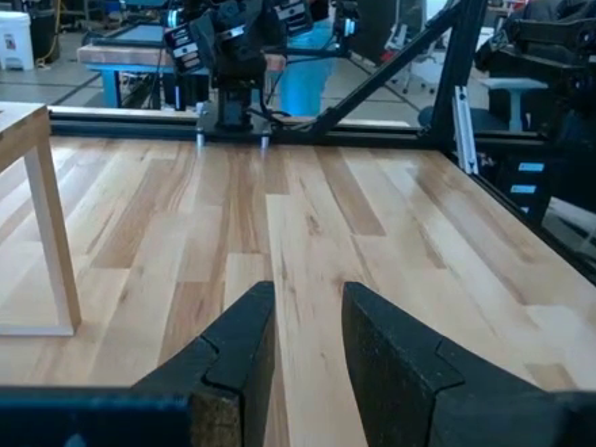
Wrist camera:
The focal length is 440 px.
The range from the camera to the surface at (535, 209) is 86 centimeters.
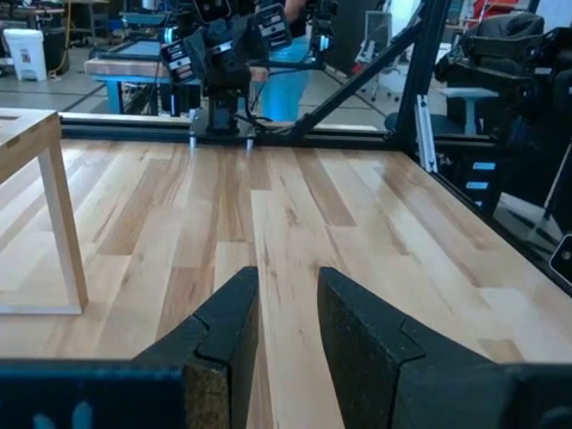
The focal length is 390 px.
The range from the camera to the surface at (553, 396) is 4 centimeters.
